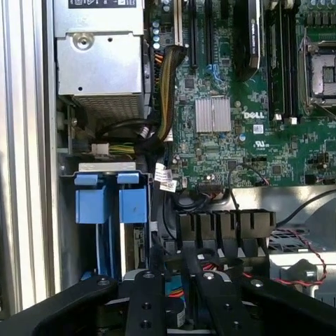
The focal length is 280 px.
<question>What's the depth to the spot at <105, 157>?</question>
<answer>Estimated at 284 millimetres.</answer>
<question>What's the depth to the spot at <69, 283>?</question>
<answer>Estimated at 225 millimetres.</answer>
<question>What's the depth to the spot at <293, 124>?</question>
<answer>Estimated at 369 millimetres.</answer>
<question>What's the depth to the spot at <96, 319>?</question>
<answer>Estimated at 94 millimetres.</answer>
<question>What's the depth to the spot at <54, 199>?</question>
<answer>Estimated at 197 millimetres.</answer>
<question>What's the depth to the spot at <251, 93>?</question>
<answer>Estimated at 366 millimetres.</answer>
